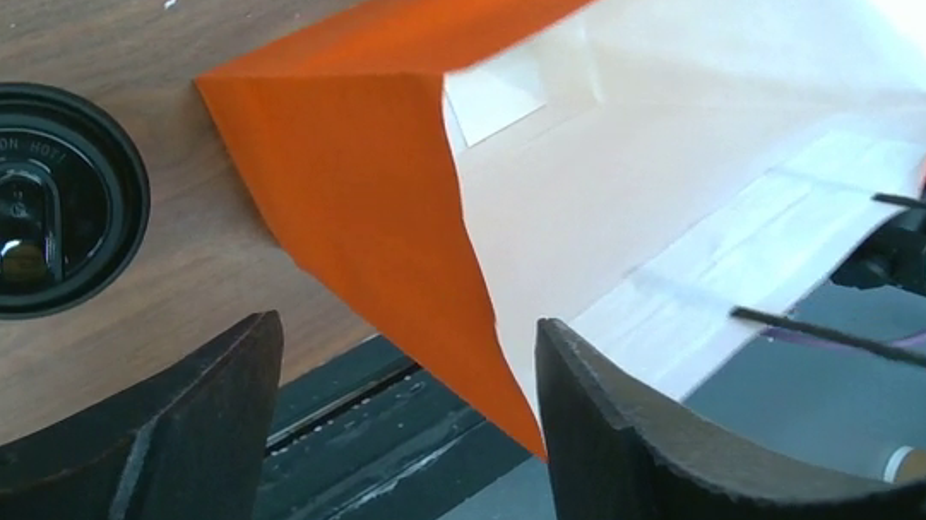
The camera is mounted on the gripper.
forward end effector travel left to the black lid: 3.3 inches.
the black lid left/right of gripper: Left.
camera depth of the orange paper bag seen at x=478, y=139: 16.7 inches.
the orange paper bag left or right of hand: Right.
